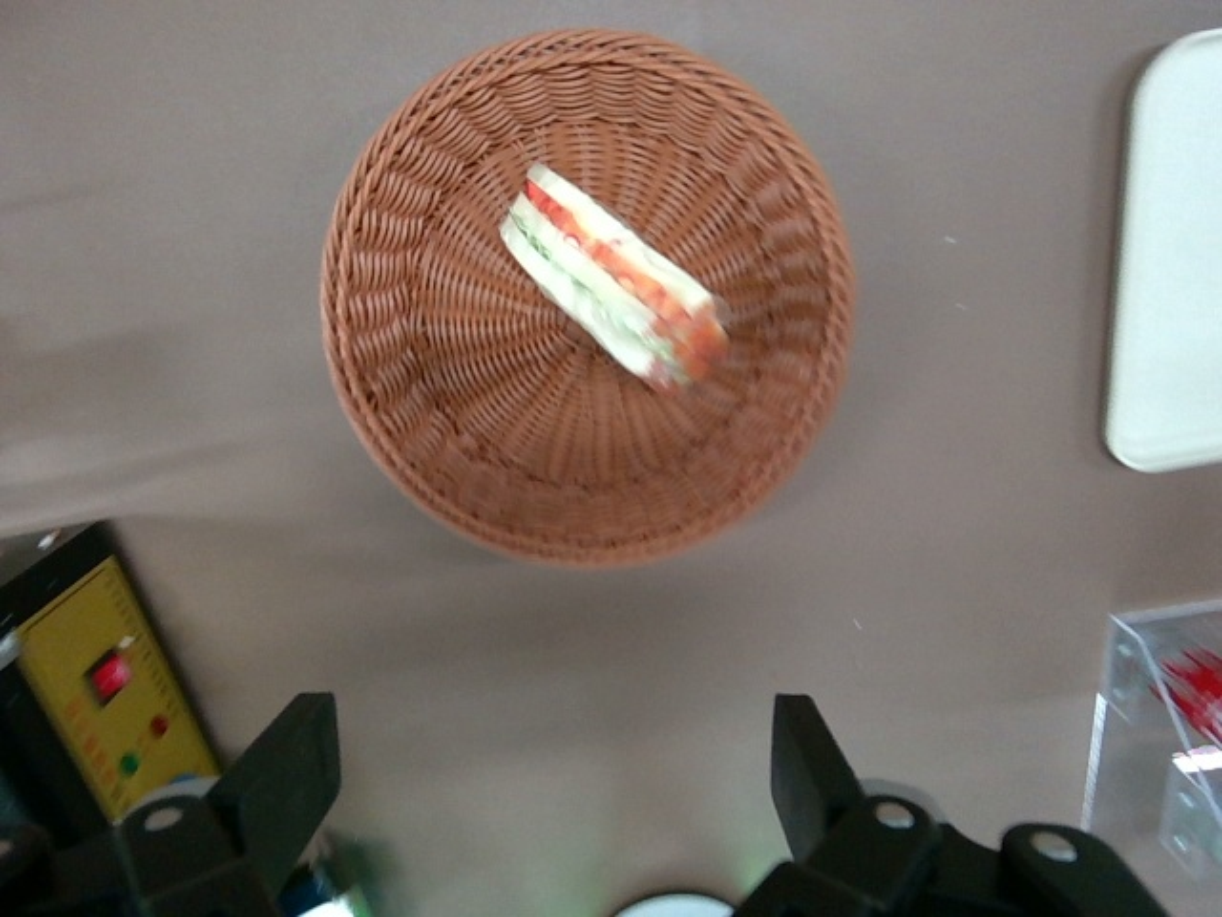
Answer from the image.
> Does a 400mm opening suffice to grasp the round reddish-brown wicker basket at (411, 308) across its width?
yes
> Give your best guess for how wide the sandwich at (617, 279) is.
about 4.9cm
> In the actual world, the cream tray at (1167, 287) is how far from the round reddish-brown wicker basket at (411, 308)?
about 47.7cm
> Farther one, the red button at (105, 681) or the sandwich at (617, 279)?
the red button
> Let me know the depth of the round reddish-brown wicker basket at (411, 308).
about 44.6cm
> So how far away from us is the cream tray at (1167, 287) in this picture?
about 47.0cm
